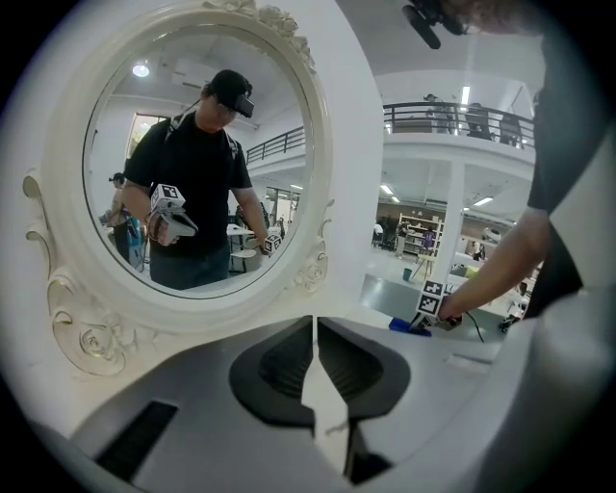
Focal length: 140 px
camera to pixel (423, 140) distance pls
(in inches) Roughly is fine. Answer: 71
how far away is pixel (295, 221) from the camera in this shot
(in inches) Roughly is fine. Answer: 16
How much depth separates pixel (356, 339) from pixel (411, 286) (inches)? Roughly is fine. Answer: 112
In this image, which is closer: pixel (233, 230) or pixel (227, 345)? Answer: pixel (227, 345)
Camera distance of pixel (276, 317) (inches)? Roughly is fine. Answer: 14
